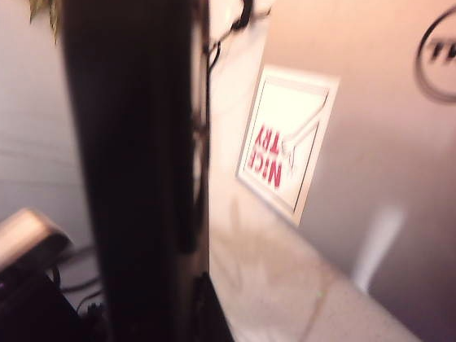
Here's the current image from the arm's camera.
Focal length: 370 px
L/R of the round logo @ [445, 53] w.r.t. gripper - right
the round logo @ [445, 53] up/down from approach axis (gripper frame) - up: 0.04 m
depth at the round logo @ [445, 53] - 0.15 m
